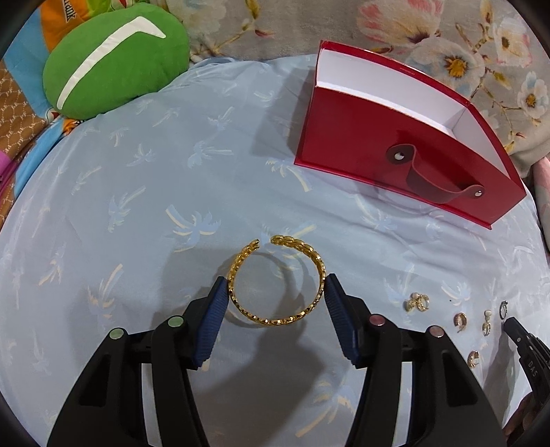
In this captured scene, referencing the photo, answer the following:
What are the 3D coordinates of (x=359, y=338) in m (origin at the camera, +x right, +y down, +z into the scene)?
(0.031, 0.042, 0.066)

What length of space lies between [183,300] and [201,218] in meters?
0.069

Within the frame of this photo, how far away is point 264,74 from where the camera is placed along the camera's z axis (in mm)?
336

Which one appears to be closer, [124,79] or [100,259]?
[100,259]

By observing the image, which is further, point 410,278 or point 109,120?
point 109,120

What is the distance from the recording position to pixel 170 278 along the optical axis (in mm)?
140

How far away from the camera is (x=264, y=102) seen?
0.957ft

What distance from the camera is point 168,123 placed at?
9.92 inches

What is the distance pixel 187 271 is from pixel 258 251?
55 millimetres

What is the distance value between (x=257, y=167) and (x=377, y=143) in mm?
121

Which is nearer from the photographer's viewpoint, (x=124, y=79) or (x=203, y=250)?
(x=203, y=250)

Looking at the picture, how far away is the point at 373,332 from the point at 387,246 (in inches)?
4.90

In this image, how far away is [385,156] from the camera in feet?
0.603

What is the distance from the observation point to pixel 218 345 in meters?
0.119

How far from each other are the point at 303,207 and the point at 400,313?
12.4cm

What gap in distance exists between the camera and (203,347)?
68 millimetres

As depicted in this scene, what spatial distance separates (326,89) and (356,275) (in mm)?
150

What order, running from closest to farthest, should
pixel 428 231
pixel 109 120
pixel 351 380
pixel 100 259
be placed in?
1. pixel 351 380
2. pixel 100 259
3. pixel 428 231
4. pixel 109 120

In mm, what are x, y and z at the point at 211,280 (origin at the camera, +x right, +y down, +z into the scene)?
(-44, 41, 143)

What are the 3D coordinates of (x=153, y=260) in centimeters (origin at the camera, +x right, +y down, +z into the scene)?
(-9.4, 2.8, 14.6)

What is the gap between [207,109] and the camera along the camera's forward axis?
0.275 m

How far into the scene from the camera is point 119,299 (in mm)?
124

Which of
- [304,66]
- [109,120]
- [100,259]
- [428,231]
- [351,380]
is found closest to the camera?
[351,380]
